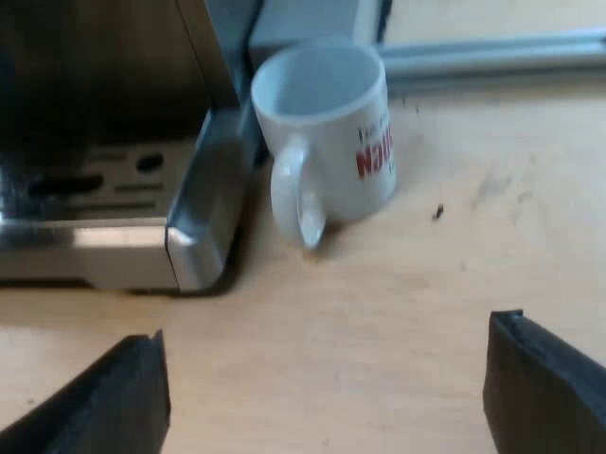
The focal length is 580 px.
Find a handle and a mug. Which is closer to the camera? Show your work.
Handle: at (299, 215), depth ≈ 33.4 cm
Mug: at (318, 94), depth ≈ 37.9 cm
Comparison: 33.4 < 37.9
Closer: handle
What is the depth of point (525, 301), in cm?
32.2
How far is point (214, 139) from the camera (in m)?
0.391
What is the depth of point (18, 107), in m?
0.441
